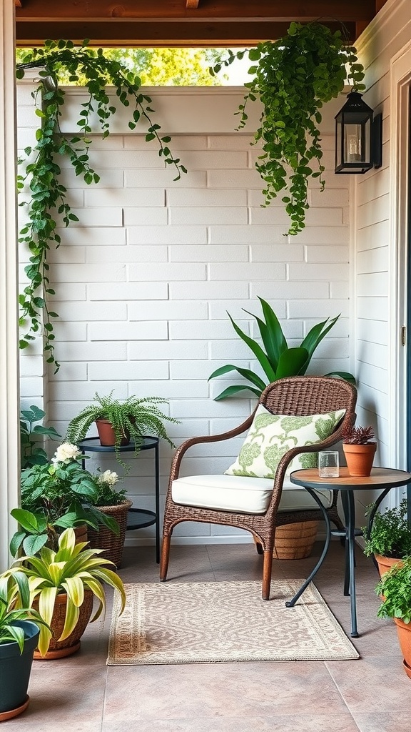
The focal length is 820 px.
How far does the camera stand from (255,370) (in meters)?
4.64

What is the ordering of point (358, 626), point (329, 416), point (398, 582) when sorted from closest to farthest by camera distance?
point (398, 582) → point (358, 626) → point (329, 416)

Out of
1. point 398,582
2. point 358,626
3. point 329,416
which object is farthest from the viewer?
point 329,416

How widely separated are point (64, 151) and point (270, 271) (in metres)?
1.29

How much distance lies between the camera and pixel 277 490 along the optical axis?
3.55m

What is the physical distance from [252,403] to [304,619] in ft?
5.07

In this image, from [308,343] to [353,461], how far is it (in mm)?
1165

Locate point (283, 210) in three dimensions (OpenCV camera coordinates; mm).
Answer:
(438, -870, 4609)

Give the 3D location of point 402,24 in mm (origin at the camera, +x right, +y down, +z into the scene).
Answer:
(866, -1495, 3605)

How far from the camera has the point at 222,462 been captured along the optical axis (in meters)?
4.63

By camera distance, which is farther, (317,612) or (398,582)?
(317,612)

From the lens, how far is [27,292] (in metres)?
4.34

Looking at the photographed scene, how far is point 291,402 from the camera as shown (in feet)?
13.9

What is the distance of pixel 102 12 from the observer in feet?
14.5

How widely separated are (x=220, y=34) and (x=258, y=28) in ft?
0.72

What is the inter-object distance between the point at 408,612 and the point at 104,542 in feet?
5.90

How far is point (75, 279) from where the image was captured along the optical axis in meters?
4.55

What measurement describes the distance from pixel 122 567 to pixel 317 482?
1372 millimetres

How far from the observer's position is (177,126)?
448 centimetres

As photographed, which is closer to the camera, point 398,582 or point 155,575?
point 398,582

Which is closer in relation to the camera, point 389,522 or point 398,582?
point 398,582

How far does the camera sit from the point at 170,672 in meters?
2.83

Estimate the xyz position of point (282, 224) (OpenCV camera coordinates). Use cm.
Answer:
(43, -79, 461)
